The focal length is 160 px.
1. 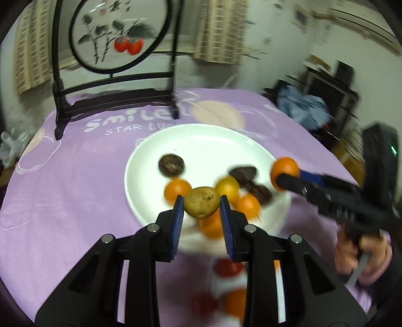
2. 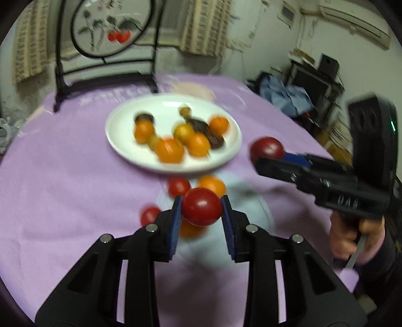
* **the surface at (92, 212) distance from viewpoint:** 6.0 inches
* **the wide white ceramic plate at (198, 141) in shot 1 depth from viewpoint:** 12.2 inches
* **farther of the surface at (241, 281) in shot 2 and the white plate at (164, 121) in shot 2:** the white plate at (164, 121) in shot 2
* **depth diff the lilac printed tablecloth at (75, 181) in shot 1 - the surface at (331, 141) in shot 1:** -22.1 inches
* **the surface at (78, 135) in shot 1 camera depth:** 11.2 inches
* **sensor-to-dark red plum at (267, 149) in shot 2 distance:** 5.3 inches
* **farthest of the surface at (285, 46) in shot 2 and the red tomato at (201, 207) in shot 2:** the surface at (285, 46) in shot 2
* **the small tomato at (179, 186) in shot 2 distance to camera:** 7.4 inches
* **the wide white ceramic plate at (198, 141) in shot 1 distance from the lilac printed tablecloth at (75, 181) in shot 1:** 9.8 inches
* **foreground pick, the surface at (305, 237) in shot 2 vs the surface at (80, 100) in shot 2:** the surface at (305, 237) in shot 2
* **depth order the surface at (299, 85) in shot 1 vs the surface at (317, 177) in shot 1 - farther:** the surface at (299, 85) in shot 1
